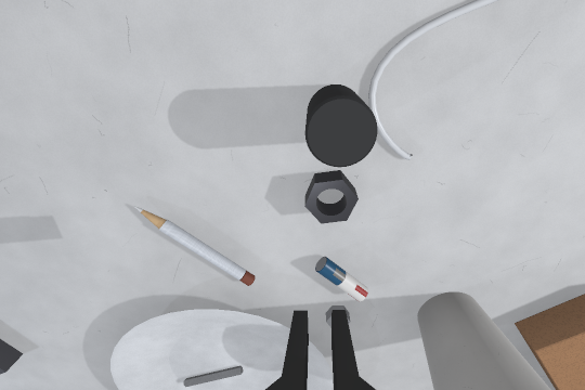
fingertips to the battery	114 mm
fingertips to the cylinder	90 mm
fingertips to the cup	150 mm
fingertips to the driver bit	248 mm
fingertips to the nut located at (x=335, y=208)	99 mm
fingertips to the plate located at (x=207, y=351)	226 mm
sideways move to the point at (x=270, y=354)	49 mm left
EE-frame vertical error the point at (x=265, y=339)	149 mm down
